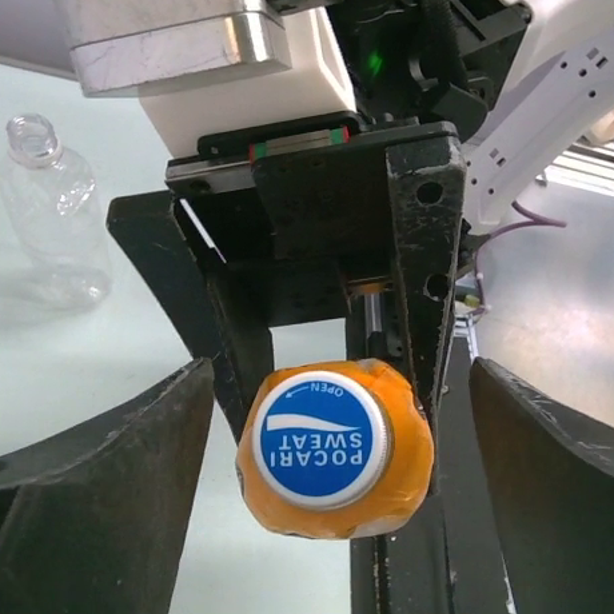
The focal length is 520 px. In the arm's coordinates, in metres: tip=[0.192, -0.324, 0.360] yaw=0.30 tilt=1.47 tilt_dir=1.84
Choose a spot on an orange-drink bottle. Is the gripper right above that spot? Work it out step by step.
Orange-drink bottle: pixel (335, 455)
Going straight down, the gripper lands at: (229, 551)
Offset right in the image ≈ -0.007 m, ignoring height (the point only appears right of the landing spot because of the viewpoint)
Offset up in the image ≈ -0.031 m, ignoring height (the point only appears above the landing spot because of the viewpoint)
Image right, in the arm's axes = (cos(yaw), sin(yaw)) = (cos(0.30), sin(0.30)) = (0.955, 0.296)
Image up, in the arm's axes = (-sin(yaw), cos(yaw)) = (-0.296, 0.955)
Move = offset right × image right + offset up × image up = -0.007 × (0.955, 0.296) + (-0.031) × (-0.296, 0.955) = (0.002, -0.032) m
New position = tip + move = (0.192, -0.324) + (0.002, -0.032) = (0.194, -0.356) m
Length of the move = √(0.002² + (-0.032)²) = 0.032 m
Lined up (within 0.02 m)? 0.032 ≥ 0.02, so no
